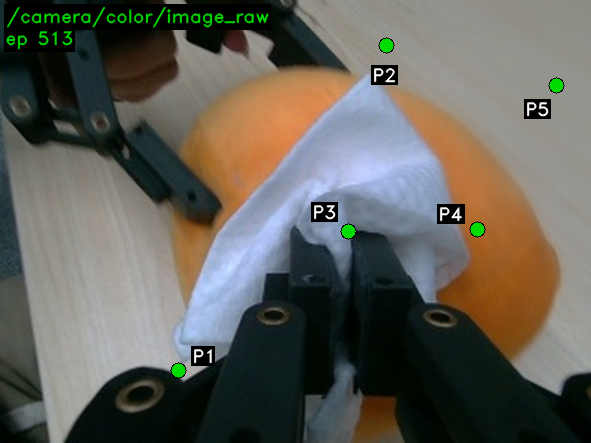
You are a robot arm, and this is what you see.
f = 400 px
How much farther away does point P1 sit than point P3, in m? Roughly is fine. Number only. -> 0.09
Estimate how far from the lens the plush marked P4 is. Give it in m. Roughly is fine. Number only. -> 0.11
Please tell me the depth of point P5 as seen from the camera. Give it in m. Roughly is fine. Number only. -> 0.29
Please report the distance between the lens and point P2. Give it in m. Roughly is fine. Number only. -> 0.33
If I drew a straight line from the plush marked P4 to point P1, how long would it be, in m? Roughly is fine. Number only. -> 0.14
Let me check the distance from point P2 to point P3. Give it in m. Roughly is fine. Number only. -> 0.29
